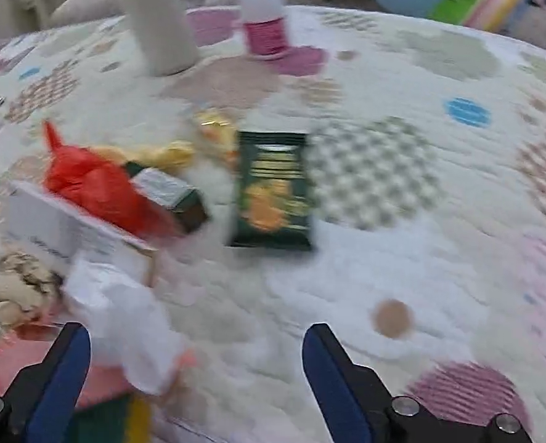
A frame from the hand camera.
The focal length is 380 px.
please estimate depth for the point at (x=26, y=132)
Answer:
Looks like 0.364 m.
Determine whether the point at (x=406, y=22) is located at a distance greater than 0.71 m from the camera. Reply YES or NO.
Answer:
NO
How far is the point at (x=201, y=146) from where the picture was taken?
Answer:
0.298 m from the camera.
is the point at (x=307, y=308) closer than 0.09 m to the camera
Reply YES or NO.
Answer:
NO
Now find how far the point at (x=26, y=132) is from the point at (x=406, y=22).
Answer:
~0.483 m
